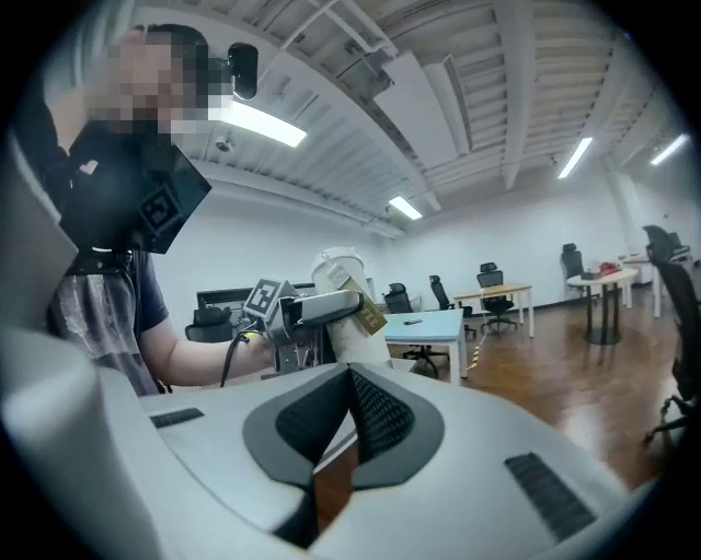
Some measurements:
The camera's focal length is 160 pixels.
Q: Of the spot at pixel (310, 188) and the spot at pixel (352, 197), is the latter farther from the camera?
A: Yes
Q: Say whether the spot at pixel (285, 184) sits closer to the lens than the spot at pixel (473, 237) does.
A: Yes
Q: The spot at pixel (367, 201) is how far from the camera? Round it. Spell it out.
A: Three hundred thirty-one centimetres
Q: camera to the spot at pixel (264, 245) distance pls
Round it. Spell it out.
A: Two hundred twenty-one centimetres
